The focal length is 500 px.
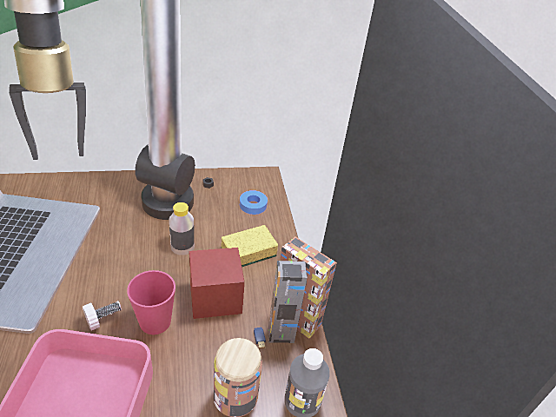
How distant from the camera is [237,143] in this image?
8.769 ft

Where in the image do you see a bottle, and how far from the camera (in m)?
(307,384), 0.781 m

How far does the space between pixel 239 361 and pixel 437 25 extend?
64.5 cm

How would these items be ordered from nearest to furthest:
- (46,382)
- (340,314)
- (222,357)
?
(222,357) < (46,382) < (340,314)

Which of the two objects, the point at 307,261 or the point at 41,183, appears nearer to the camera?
the point at 307,261

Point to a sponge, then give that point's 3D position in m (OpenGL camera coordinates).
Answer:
(252, 245), at (-0.055, -0.080, -1.083)

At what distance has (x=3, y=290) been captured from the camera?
96.7cm

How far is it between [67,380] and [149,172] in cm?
45.9

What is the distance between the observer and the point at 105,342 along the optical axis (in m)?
0.87

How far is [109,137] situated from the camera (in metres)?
2.61

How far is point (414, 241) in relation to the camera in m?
0.97

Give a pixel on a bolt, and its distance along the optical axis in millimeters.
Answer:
(99, 314), 925 millimeters

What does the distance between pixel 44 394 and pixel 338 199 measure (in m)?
0.89

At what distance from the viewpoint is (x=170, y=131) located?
1.05 meters

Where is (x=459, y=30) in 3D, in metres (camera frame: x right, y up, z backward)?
(0.285, 0.280, -0.787)

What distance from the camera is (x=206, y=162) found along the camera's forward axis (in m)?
2.53

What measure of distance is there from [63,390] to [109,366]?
0.08m

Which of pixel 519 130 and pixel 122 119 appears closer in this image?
pixel 519 130

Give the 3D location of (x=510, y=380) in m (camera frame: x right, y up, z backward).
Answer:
(0.324, -0.239, -0.698)

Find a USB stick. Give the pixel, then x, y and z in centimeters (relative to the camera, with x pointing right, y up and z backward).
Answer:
(260,337), at (-3.4, -24.4, -94.5)

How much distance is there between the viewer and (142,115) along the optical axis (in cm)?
279.7
